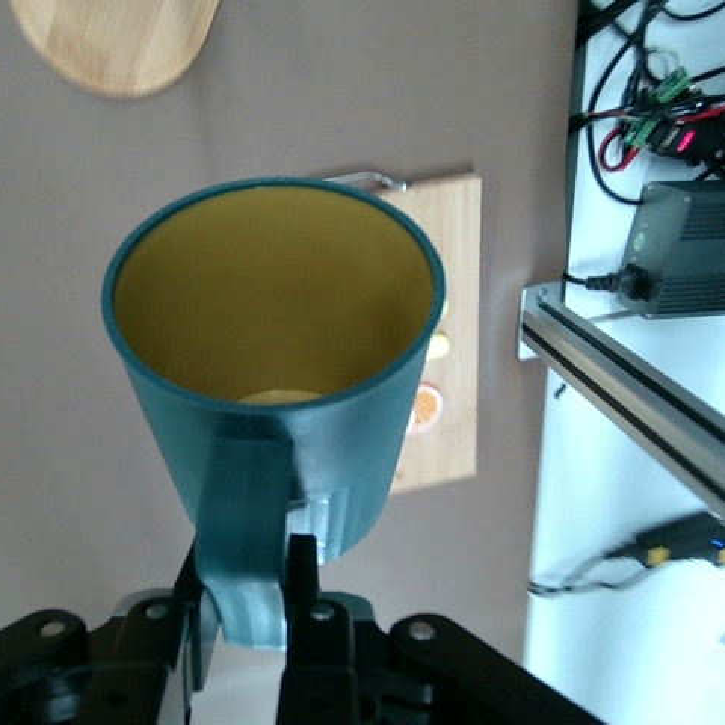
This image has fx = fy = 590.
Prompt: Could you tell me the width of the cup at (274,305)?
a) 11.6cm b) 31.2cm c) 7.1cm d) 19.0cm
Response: c

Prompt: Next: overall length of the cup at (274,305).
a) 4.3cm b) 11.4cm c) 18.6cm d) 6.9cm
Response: b

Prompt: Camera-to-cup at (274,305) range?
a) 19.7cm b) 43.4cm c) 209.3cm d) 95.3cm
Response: a

